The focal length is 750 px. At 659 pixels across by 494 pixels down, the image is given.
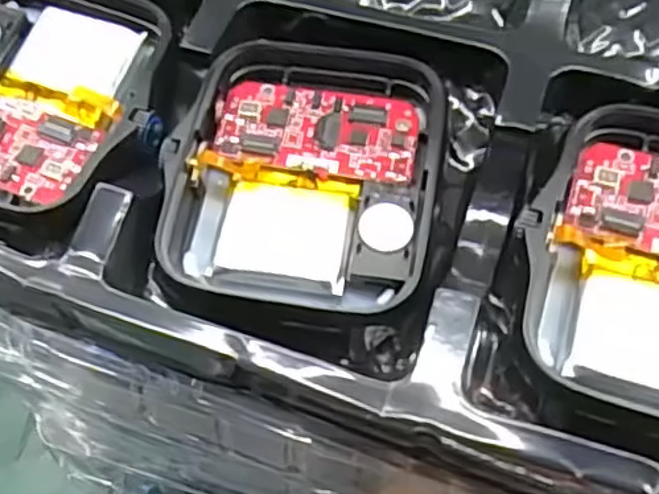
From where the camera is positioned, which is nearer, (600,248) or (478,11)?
(600,248)

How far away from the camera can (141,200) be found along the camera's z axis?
0.347 feet

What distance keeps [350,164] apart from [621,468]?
0.177ft

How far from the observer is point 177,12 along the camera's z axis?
0.121m

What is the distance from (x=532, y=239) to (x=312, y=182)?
33mm

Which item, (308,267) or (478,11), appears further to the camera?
(478,11)

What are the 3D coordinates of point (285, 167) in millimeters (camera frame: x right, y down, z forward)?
(-6, -12, 110)

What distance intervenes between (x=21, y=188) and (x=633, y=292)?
0.087 metres

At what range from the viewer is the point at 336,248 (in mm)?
105

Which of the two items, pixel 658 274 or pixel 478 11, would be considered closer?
pixel 658 274

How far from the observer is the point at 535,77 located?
0.363 feet

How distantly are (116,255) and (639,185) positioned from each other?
0.072 metres

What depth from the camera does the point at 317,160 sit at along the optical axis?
0.364 feet

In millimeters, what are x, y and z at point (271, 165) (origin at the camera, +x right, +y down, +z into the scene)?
(-9, -12, 110)

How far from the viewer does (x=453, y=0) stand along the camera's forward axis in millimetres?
126

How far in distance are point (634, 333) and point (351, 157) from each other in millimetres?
45

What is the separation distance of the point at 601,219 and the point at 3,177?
0.279 feet

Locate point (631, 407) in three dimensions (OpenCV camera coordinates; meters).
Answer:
(0.035, 0.019, 0.088)

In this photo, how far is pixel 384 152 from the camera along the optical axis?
0.364 ft

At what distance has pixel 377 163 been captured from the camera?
0.110 meters

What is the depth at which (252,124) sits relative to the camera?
0.113 m
